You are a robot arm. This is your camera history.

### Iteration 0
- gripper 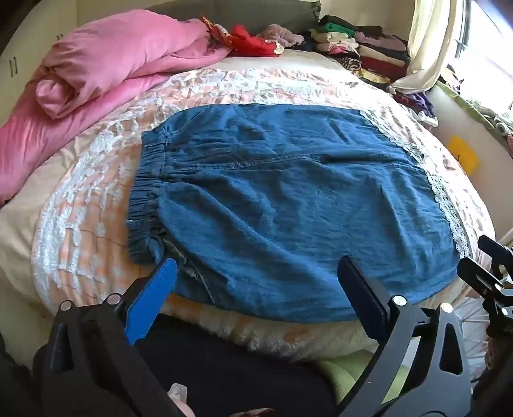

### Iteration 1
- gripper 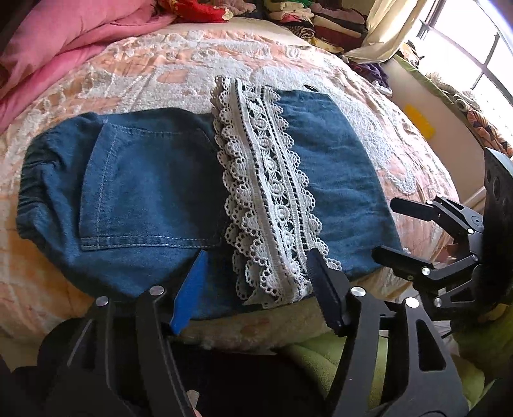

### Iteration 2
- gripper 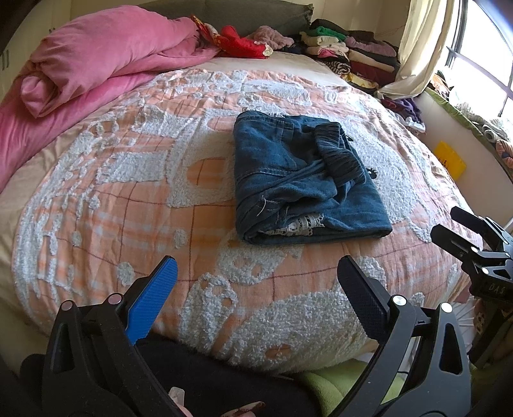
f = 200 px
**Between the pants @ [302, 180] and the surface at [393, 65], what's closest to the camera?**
The pants @ [302, 180].

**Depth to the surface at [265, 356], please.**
15.2 cm.

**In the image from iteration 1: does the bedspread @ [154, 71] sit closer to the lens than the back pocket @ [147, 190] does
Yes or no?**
No.

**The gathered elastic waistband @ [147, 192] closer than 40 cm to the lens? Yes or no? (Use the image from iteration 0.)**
Yes.

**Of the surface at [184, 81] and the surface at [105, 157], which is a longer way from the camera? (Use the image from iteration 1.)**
The surface at [184, 81].

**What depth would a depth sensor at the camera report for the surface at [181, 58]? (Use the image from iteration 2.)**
56.4 cm.

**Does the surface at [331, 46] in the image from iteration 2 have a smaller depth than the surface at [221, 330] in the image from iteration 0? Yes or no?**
No.

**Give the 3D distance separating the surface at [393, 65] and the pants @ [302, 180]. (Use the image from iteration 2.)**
204.8 cm.

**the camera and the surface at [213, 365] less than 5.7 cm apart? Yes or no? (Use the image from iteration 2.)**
No.

